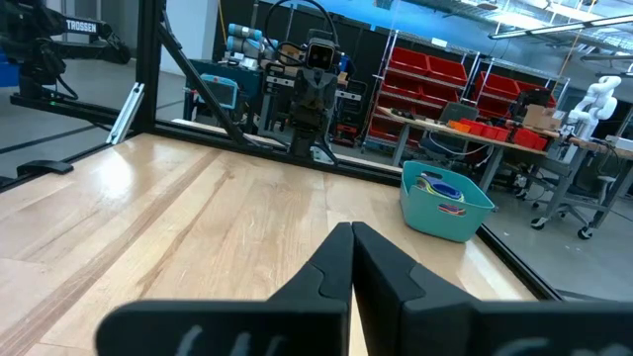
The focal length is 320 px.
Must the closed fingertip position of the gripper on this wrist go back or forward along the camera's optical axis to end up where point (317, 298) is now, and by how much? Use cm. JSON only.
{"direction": "back", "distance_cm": 5.1}

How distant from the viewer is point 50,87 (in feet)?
2.35

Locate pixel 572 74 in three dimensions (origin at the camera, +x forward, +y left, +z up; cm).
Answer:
(462.6, -371.8, 153.3)

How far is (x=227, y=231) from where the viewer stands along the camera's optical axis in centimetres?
41.8

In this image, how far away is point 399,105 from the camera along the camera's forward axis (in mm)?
4023

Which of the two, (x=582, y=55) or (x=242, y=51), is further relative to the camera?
(x=582, y=55)

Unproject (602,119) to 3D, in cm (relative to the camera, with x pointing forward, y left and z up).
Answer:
(278.4, -250.7, 53.0)

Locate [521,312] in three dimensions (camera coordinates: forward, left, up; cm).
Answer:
(3.4, -2.2, -1.4)

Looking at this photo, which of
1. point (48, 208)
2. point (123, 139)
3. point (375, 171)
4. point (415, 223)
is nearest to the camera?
point (48, 208)

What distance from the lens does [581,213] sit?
351.8cm

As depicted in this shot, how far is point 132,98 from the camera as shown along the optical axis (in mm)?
650

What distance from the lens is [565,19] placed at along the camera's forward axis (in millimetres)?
4288

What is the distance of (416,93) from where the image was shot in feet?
12.83

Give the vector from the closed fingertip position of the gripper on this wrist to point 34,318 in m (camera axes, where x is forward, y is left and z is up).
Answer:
(0.135, 0.230, -0.089)

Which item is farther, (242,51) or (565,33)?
(565,33)

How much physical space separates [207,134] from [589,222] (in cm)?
404.6

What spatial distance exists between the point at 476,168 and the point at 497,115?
84.2cm

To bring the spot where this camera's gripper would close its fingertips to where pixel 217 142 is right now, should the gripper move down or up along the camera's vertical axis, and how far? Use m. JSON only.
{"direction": "up", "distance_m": 0.100}

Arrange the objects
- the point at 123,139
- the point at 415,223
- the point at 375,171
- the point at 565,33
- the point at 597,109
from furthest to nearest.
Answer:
the point at 565,33 → the point at 597,109 → the point at 375,171 → the point at 123,139 → the point at 415,223

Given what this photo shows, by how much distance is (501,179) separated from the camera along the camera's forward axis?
4.01 meters

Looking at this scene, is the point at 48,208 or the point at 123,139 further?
the point at 123,139

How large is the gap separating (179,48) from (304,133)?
31.1 cm

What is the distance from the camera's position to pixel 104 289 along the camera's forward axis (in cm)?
28.6

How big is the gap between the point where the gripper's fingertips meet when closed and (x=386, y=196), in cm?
58.4

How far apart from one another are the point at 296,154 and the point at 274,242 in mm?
344

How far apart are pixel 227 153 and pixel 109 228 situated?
0.35m

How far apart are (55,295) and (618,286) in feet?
10.96
